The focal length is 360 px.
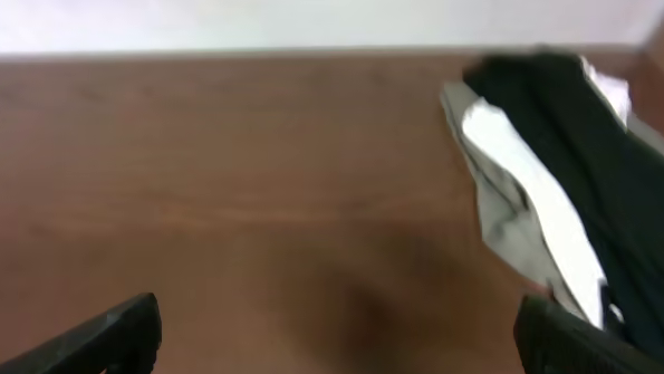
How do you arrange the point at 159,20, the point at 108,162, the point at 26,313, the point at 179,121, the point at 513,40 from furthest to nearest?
the point at 513,40
the point at 159,20
the point at 179,121
the point at 108,162
the point at 26,313

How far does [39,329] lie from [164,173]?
0.18 m

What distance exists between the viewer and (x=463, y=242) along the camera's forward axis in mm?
353

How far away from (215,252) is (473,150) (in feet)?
0.96

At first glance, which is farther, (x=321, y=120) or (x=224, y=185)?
(x=321, y=120)

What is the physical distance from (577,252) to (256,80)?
449 millimetres

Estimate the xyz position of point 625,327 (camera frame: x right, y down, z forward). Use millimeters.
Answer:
(224, 107, 269)

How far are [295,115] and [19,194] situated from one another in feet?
1.05

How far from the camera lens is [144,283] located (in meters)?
0.32

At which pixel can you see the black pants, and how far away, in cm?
(607, 182), 35.7 cm

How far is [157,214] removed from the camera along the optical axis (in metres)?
0.37

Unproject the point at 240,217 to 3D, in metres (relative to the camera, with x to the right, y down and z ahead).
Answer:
(-0.094, 0.031, 0.373)

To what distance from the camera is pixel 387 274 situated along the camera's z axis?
1.086 ft

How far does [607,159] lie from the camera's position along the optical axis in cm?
37.0

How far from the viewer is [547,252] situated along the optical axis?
12.12 inches

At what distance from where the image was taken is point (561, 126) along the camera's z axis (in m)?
0.39

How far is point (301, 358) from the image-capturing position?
283 mm

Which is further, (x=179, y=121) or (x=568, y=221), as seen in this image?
(x=179, y=121)
